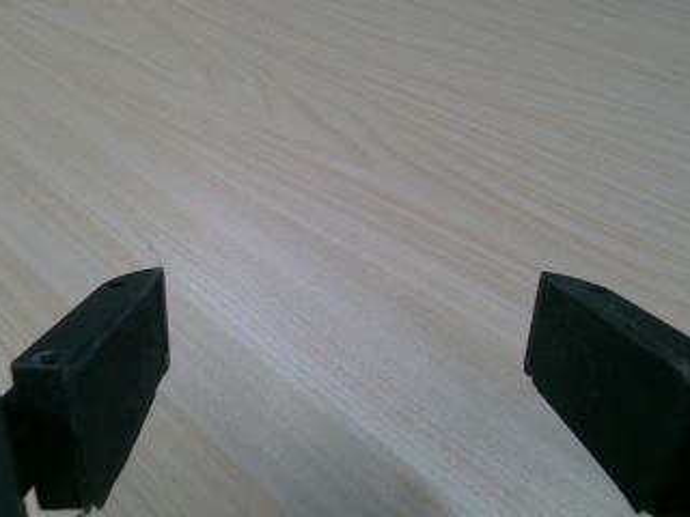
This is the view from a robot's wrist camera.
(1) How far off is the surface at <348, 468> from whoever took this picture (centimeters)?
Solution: 13.2
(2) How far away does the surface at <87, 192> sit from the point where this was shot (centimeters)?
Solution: 18.6
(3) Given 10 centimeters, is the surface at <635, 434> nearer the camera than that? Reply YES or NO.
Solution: YES
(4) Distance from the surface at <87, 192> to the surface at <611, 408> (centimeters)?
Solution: 19.2
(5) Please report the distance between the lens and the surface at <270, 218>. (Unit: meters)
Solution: 0.188
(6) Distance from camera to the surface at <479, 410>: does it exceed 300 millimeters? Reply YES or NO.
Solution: NO
